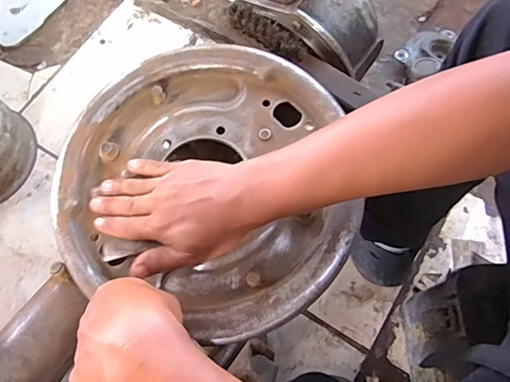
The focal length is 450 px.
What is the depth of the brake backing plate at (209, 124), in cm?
44.1
